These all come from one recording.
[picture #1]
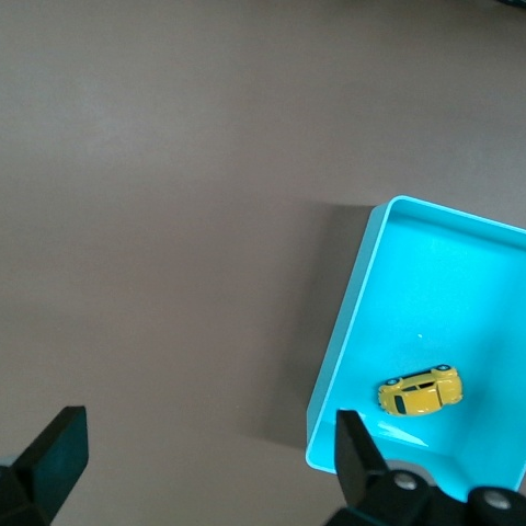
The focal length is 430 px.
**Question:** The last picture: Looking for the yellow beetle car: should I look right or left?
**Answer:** right

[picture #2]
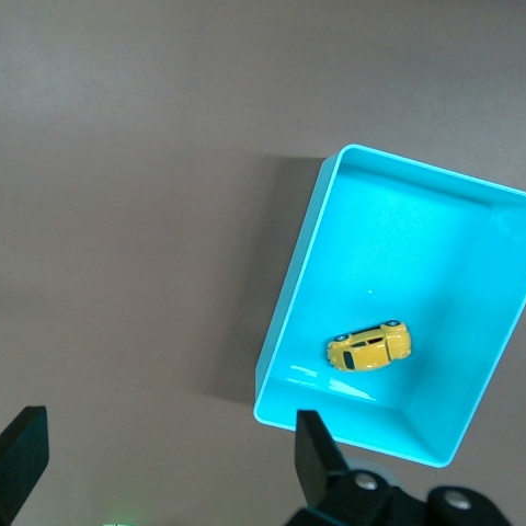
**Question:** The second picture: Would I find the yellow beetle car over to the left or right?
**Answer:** right

